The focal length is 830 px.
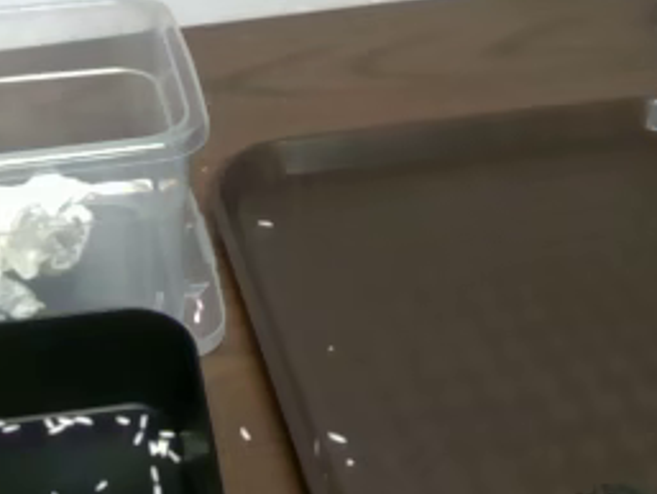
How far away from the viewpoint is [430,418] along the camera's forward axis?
1.038 feet

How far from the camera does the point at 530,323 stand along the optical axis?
0.363 m

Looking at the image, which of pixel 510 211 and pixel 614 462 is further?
pixel 510 211

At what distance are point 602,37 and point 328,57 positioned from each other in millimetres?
197

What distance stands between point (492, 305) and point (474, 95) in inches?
7.96

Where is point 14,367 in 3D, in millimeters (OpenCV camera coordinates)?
(-114, 44, 289)

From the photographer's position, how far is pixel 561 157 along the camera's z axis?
1.551ft

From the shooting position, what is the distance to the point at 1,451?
0.285m

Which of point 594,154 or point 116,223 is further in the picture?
point 594,154

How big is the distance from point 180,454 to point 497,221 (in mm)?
205

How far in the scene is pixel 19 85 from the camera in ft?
1.222

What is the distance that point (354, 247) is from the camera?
15.66 inches

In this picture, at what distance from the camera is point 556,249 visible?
0.406 meters

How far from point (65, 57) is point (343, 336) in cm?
17.8

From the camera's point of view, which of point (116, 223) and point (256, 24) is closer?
point (116, 223)

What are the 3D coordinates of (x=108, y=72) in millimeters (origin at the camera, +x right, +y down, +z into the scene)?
(-103, -81, 377)

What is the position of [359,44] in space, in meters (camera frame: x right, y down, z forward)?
(0.020, -0.141, 0.587)

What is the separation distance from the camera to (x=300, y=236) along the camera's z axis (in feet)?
1.313

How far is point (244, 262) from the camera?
37.2 cm

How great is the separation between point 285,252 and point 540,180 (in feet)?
0.489

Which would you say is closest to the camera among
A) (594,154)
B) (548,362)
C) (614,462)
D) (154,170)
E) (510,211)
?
(154,170)

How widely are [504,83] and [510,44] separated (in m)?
0.061

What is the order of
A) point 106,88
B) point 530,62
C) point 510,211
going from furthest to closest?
1. point 530,62
2. point 510,211
3. point 106,88
